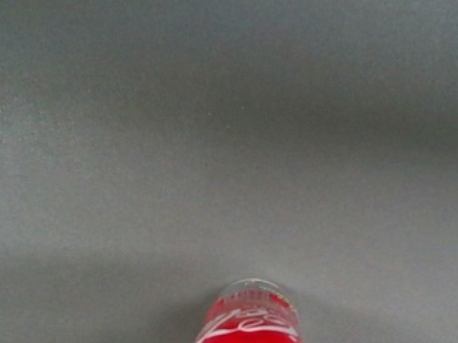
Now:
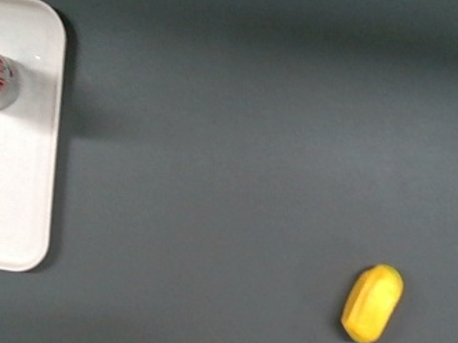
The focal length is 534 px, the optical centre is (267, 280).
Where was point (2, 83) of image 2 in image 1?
out of view
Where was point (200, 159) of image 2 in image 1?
[156, 335]
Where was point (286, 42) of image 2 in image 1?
[302, 136]
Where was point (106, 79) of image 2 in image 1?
out of view
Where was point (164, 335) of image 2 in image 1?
out of view
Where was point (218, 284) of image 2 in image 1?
out of view
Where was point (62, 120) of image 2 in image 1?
out of view
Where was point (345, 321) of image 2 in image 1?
out of view
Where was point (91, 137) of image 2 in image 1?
out of view
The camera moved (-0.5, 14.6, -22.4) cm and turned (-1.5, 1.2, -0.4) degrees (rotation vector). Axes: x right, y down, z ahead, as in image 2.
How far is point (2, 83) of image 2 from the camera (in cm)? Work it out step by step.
In image 1: out of view, so can't triangulate
Estimated depth: about 48.4 cm
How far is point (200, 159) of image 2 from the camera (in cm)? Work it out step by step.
In image 1: (156, 335)
Lens distortion: small
With the camera's turn undone = (156, 335) rotated by (1.5, -1.2, 0.4) degrees = (144, 320)
Parallax in y = 320 - 159 = 161 px
Pixels from centre = 320 - 280 = 40 px
Depth = (focal length * move down - pixels from centre * move ahead) / parallax = (534 * 14.6 - 40 * (-22.4)) / 161 = (7796.4 - (-896)) / 161 = 8692.4 / 161 = 54.0 cm
